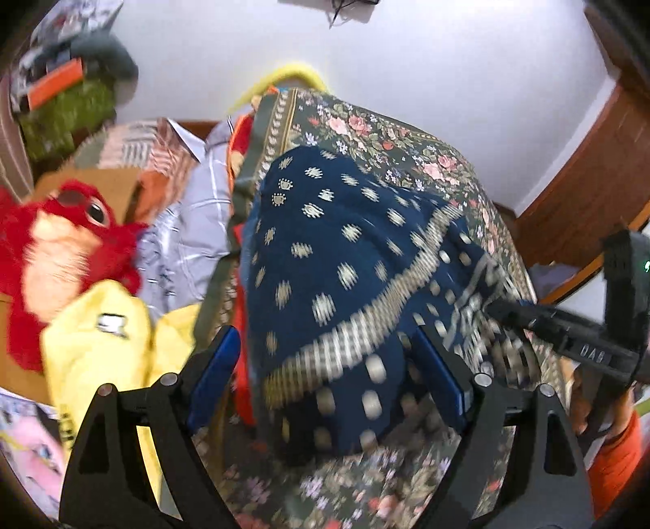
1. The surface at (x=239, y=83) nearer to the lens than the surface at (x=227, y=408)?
No
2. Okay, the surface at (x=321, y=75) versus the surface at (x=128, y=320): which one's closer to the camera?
The surface at (x=128, y=320)
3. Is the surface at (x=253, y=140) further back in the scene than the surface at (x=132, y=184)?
No
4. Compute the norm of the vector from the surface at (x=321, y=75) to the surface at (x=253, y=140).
~87.1 cm
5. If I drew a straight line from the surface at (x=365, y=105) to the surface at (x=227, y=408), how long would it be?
~128.4 cm
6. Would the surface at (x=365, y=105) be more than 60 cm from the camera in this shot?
Yes
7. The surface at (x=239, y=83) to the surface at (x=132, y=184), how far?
~80.8 cm
